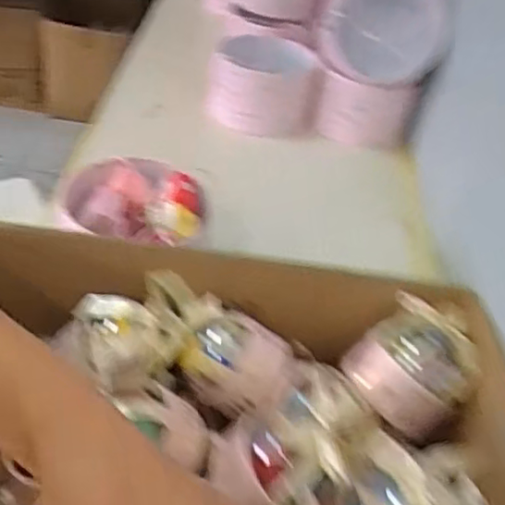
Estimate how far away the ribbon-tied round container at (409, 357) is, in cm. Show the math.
Opposite edges: (458, 310), (374, 409)
Actual size ≈ 10.7 cm
Size in pixels = √((458 - 374)² + (409 - 310)²) = 130 px
Focal length ≈ 620 px
Distance = focal length · actual size / size in pixels = 620 · 10.7 / 130 = 51.0 cm
